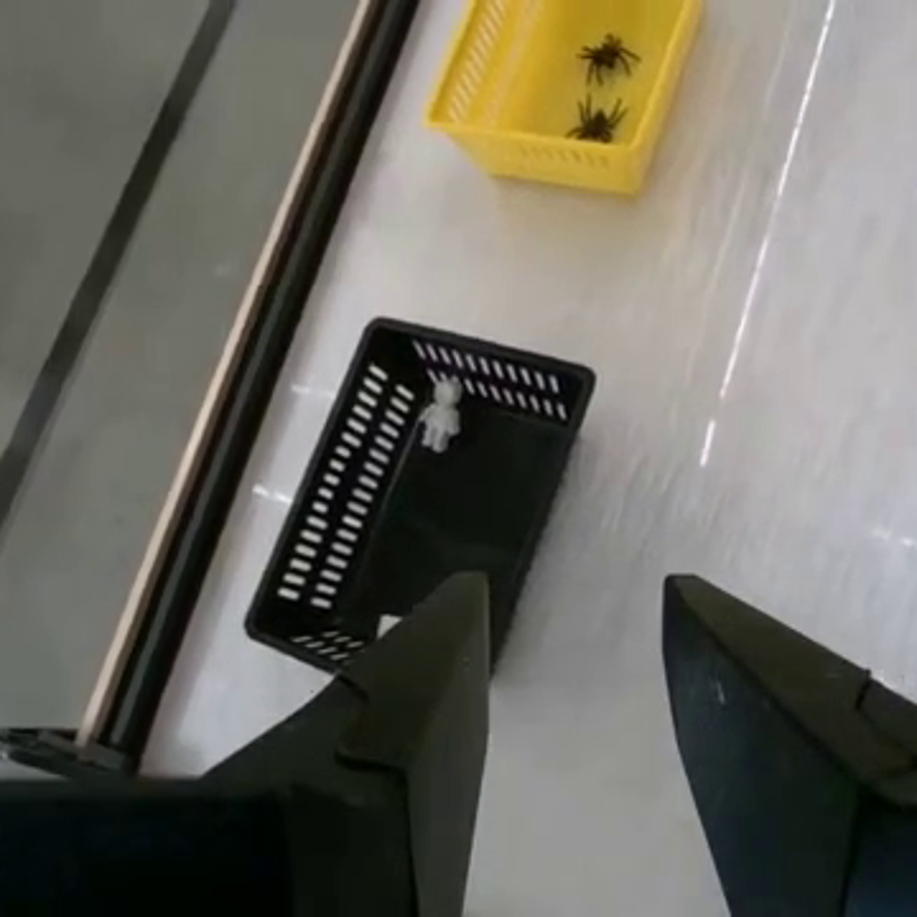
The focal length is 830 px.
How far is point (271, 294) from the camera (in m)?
0.456
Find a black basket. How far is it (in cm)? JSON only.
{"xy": [408, 518], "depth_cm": 40.4}
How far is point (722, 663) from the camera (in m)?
0.083
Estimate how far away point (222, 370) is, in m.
0.456
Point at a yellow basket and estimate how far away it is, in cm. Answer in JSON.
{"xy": [510, 90], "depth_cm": 45.2}
